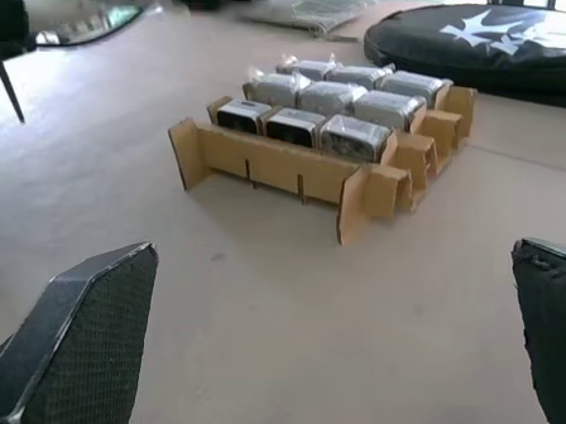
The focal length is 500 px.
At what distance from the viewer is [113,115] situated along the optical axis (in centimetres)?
50.7

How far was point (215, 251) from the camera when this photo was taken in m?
0.313

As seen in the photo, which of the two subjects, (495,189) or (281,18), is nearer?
(495,189)

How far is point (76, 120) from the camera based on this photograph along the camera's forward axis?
1.660ft

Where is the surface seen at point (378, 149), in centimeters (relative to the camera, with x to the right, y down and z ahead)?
(6.1, -4.0, 31.8)

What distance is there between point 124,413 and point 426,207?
0.919 ft

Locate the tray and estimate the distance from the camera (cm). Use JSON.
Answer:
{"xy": [265, 159], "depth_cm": 35.0}

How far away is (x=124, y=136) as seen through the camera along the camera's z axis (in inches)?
18.31

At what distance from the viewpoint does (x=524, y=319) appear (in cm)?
9.4

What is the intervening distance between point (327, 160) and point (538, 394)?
0.242m

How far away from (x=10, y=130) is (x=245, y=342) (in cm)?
39.0

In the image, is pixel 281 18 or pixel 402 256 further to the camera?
pixel 281 18

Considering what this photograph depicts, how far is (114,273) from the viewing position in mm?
81

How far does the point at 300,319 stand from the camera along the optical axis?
25.7cm

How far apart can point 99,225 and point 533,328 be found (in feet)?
1.030

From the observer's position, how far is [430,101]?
379 millimetres

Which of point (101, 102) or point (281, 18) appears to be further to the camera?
point (281, 18)

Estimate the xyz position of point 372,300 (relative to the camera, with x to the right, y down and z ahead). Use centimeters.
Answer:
(4.7, 4.7, 26.3)
